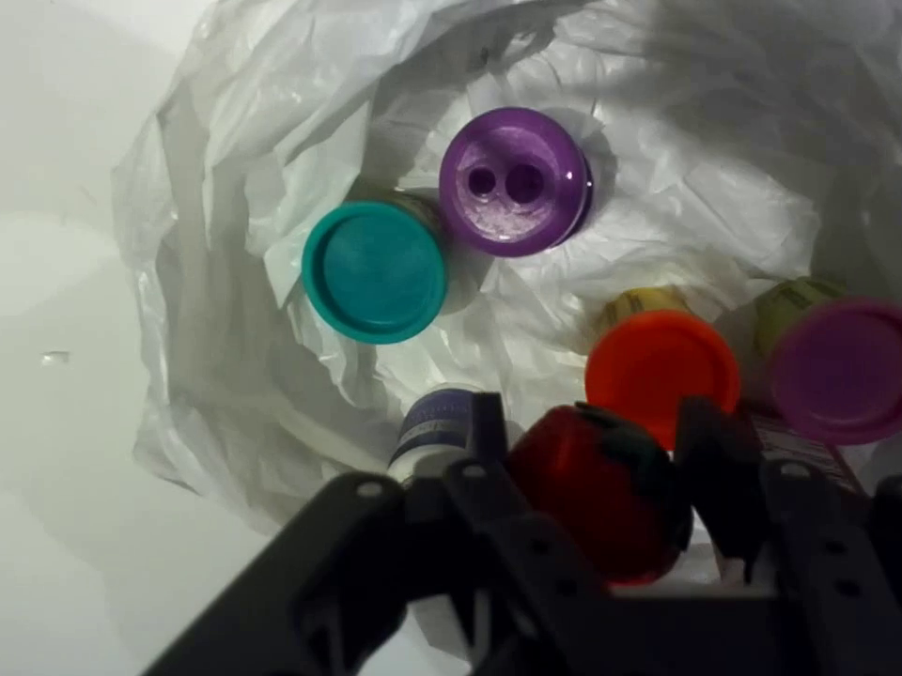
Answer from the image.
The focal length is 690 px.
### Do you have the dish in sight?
Nope.

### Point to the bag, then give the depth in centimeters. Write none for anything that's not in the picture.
column 691, row 177, 25 centimeters

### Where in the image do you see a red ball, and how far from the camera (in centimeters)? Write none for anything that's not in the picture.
column 577, row 498, 14 centimeters

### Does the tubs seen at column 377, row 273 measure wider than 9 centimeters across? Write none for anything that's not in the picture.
Nope.

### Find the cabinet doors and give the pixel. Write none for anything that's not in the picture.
none

